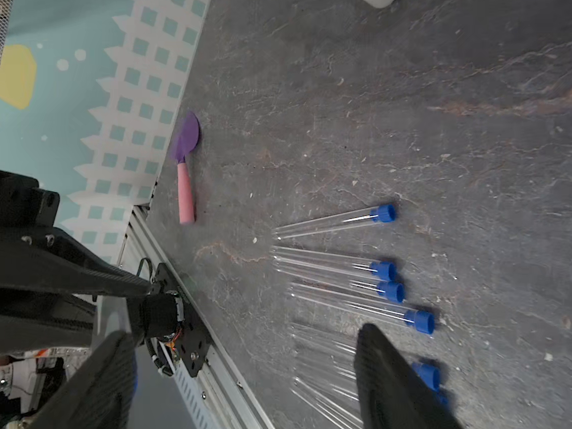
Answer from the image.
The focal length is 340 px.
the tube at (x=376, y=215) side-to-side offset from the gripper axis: 0.13 metres right
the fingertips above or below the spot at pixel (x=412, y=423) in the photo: above
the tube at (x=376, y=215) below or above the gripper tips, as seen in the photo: above
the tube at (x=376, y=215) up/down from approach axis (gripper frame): 0.10 metres down
